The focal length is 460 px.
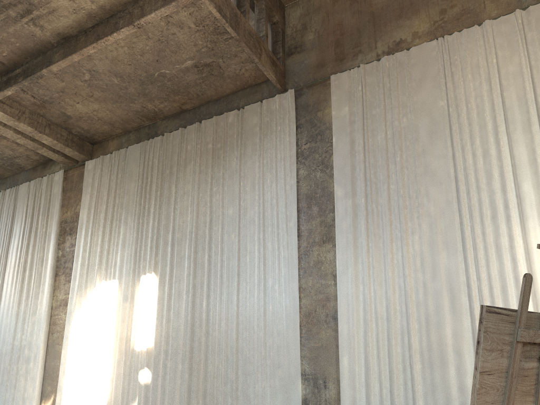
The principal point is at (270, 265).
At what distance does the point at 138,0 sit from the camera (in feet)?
32.5

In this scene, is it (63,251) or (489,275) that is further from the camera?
(63,251)

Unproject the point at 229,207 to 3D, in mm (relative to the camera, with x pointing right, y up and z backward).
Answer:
(-1025, 1466, -11779)

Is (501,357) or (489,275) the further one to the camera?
(489,275)

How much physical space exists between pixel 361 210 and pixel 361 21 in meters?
4.98

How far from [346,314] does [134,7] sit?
7938mm

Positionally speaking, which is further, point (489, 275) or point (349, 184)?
point (349, 184)

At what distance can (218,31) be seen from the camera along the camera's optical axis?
35.2 feet

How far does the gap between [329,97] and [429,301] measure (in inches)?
220

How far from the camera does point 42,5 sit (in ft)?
32.9

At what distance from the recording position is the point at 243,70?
39.4 ft

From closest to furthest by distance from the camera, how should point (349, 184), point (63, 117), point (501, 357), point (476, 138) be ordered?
point (501, 357) < point (476, 138) < point (349, 184) < point (63, 117)

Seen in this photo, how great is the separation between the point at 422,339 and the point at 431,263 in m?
1.46

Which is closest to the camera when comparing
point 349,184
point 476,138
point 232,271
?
point 476,138

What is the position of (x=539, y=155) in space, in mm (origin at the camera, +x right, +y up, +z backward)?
(4913, 2005, -8457)

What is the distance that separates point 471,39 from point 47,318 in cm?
1367

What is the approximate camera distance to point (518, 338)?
1740mm

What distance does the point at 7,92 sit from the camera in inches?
473

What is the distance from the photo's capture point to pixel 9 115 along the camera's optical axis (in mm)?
13083

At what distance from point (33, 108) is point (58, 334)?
6.74m

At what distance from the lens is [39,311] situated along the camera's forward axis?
14.6m

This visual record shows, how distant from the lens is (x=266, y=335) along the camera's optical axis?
10.4 metres

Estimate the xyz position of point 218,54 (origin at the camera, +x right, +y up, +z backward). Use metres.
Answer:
(-1.27, 5.21, -11.46)
